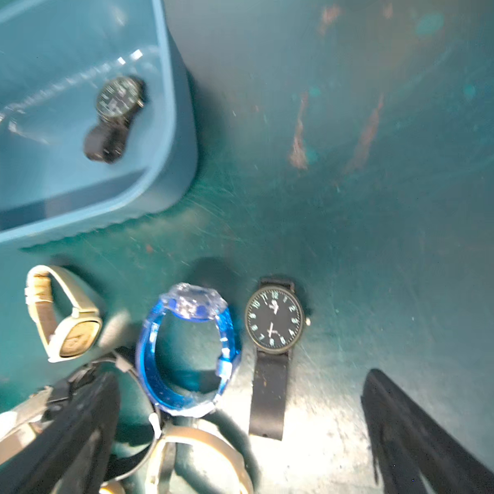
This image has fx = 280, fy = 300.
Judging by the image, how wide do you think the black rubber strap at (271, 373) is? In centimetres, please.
2 cm
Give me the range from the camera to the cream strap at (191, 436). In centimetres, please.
18 cm
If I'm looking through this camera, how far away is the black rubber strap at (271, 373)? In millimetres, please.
185 mm
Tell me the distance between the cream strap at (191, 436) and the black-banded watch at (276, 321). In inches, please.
3 in
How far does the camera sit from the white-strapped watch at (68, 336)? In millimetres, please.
204 mm
